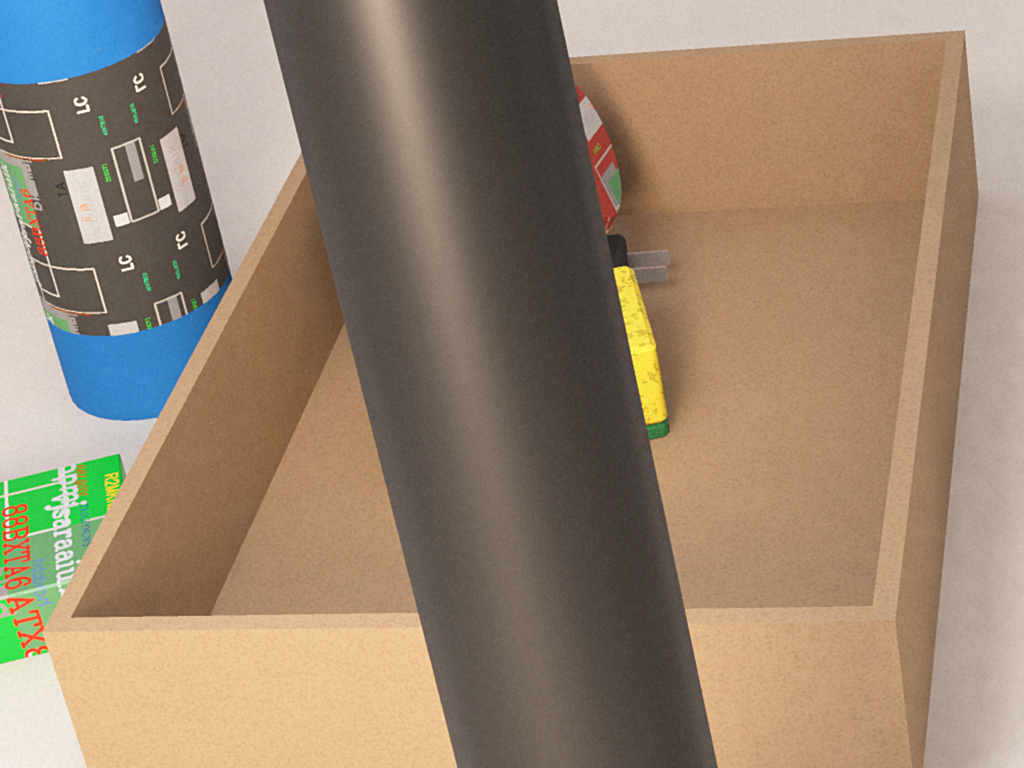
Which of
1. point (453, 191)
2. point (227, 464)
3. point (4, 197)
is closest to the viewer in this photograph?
point (453, 191)

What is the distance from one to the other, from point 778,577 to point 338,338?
259 mm

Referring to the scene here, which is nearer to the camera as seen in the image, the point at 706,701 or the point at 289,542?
the point at 706,701

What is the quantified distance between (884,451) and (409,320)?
1.669ft

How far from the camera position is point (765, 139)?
108.9 centimetres

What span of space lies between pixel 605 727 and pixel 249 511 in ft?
1.626

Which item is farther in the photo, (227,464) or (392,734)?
(227,464)

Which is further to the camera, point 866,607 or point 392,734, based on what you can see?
point 392,734

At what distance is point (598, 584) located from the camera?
0.477m

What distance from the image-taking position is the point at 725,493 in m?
0.936

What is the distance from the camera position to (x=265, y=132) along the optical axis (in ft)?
4.125

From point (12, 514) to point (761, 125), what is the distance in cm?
34.7

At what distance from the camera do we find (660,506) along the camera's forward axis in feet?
1.611

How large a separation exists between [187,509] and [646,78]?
29.5cm

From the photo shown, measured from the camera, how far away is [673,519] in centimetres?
92.8

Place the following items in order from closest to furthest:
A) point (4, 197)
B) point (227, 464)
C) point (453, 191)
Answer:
point (453, 191)
point (227, 464)
point (4, 197)

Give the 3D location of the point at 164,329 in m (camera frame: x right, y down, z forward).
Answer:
(-0.136, -0.021, 1.033)

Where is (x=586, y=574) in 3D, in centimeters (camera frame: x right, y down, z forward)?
(1.3, 3.4, 47.5)

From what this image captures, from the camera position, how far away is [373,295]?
1.504 feet

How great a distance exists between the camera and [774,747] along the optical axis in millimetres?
777

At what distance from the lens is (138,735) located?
2.706 feet

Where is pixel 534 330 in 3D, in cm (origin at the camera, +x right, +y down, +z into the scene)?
(0.4, -0.9, 45.7)

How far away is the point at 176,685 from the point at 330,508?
171mm
